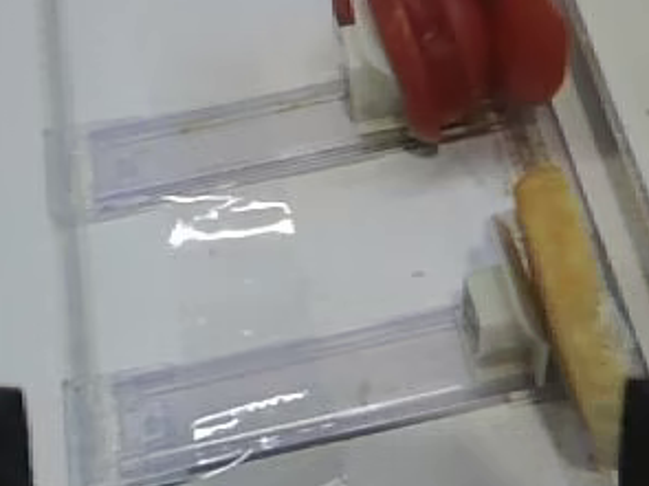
Measured from the camera, point column 93, row 3 is 44.3 cm away.
The estimated depth of point column 599, row 155 from the camera is 38.9 cm.
Relative to the camera, point column 551, row 366 sits at a depth of 34.6 cm.
From where the picture was taken, point column 245, row 80 is about 41.8 cm away.
Measured point to point, point column 551, row 366 and point column 93, row 3 are 23.8 cm apart.
Of point column 122, row 5 and point column 104, row 440, nearest the camera position is point column 104, row 440.
The photo places point column 584, row 396 at a depth of 27.4 cm.
The real-world distance between point column 599, row 155 and point column 104, row 440 is approximately 20.0 cm.
